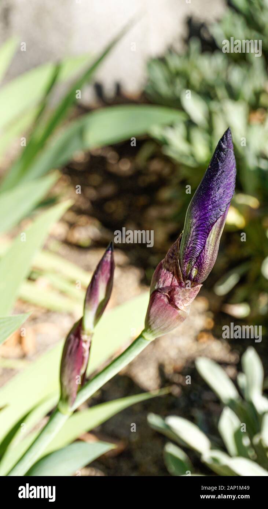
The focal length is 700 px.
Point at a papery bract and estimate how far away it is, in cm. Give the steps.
Pixel: (73, 365)
Edge pixels: (65, 408), (81, 318)
Size in pixels = sqrt((81 - 65)**2 + (408 - 318)**2) = 91 px
True size ~ 4.2 cm
Distance from the camera = focal length * true size / size in pixels = 700 * 4.2 / 91 = 32.3 cm
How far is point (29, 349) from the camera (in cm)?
71.5
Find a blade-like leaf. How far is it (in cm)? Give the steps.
Pixel: (101, 133)
Edge pixels: (21, 176), (177, 110)
Size in pixels = sqrt((177 - 21)**2 + (176 - 110)**2) = 169 px
True size ~ 15.3 cm
Distance from the camera = focal length * true size / size in pixels = 700 * 15.3 / 169 = 63.4 cm
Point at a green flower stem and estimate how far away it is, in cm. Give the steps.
Pixel: (79, 400)
Edge pixels: (9, 474), (144, 336)
Size in pixels = sqrt((144 - 9)**2 + (474 - 336)**2) = 193 px
True size ~ 8.7 cm
Distance from the camera = focal length * true size / size in pixels = 700 * 8.7 / 193 = 31.6 cm
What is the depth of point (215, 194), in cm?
26.8
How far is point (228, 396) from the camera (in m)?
0.554
